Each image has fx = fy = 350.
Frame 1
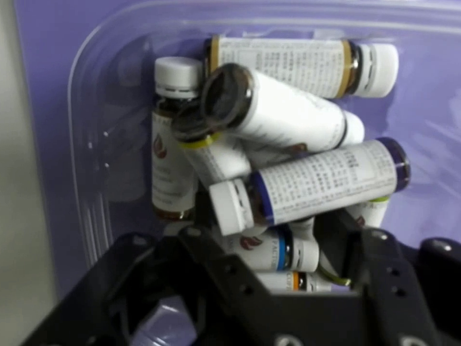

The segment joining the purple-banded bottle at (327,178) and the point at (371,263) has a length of 5 centimeters.
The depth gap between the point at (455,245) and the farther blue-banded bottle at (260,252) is 7 centimeters.
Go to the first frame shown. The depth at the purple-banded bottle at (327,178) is 15 centimeters.
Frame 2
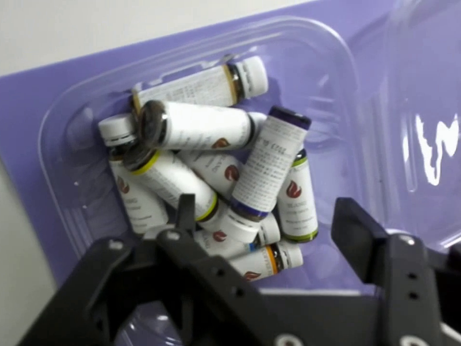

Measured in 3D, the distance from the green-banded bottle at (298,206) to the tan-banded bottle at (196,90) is 10 centimeters.
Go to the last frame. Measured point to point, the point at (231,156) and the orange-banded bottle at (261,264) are 8 centimeters apart.
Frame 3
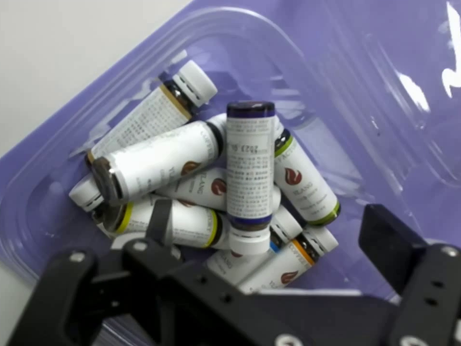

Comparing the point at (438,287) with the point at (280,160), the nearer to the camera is the point at (438,287).
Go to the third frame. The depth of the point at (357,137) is 23 centimeters.
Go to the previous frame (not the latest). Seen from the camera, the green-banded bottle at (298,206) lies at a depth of 23 centimeters.
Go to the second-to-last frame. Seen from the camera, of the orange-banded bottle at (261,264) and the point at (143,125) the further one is the orange-banded bottle at (261,264).
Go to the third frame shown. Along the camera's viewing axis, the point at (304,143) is 22 centimeters out.
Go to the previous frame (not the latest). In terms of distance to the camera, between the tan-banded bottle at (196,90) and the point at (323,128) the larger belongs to the point at (323,128).
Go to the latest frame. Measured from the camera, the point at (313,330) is 8 centimeters away.
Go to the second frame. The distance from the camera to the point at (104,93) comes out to 21 centimeters.
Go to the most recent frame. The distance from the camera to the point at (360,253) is 26 centimeters.
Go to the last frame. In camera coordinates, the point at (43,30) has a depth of 18 centimeters.
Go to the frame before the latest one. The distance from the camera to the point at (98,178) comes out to 23 centimeters.
